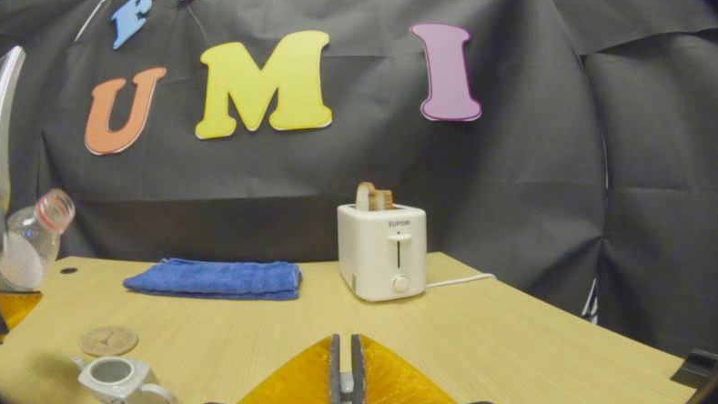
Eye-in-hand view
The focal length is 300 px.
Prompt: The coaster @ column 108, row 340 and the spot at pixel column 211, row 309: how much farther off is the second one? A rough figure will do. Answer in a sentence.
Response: Depth-wise, the spot at pixel column 211, row 309 exceeds the coaster @ column 108, row 340 by 7 inches.

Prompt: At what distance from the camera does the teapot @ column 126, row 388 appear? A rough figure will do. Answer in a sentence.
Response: In camera coordinates, the teapot @ column 126, row 388 has a depth of 5 inches.

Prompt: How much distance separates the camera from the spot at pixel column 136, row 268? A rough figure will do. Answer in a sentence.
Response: The distance between the camera and the spot at pixel column 136, row 268 comes out to 24 inches.

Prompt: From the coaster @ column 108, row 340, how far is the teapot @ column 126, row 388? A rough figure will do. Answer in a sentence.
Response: From the coaster @ column 108, row 340 to the teapot @ column 126, row 388 it is 9 inches.

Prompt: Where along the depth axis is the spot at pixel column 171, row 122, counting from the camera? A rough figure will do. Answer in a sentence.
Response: Measured from the camera, the spot at pixel column 171, row 122 is 27 inches away.

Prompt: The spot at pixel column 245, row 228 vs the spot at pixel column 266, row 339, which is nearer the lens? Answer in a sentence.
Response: Between the spot at pixel column 245, row 228 and the spot at pixel column 266, row 339, the one that comes first in depth is the spot at pixel column 266, row 339.

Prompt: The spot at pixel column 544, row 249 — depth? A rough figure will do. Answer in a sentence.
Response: Looking through the camera, the spot at pixel column 544, row 249 is about 27 inches away.

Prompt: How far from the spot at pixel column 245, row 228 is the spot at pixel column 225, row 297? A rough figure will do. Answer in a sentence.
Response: Measured in 3D, the distance from the spot at pixel column 225, row 297 to the spot at pixel column 245, row 228 is 10 inches.

